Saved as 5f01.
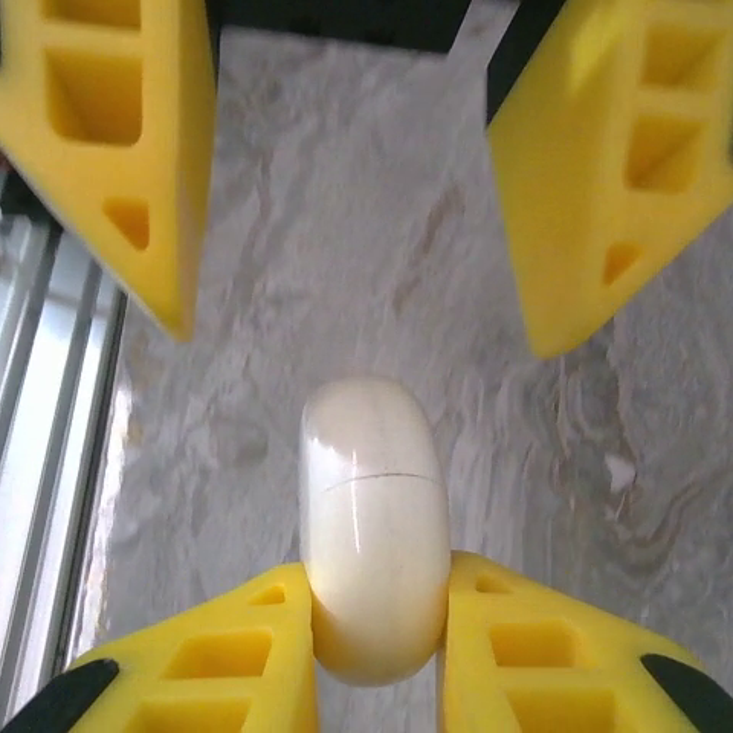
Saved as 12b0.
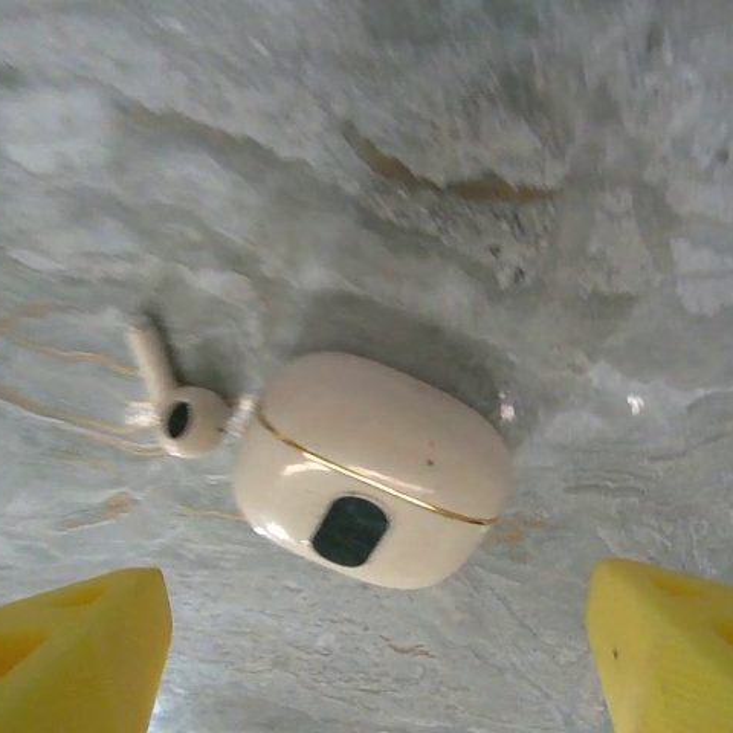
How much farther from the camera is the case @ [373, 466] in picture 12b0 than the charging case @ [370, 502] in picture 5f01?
3.1 cm
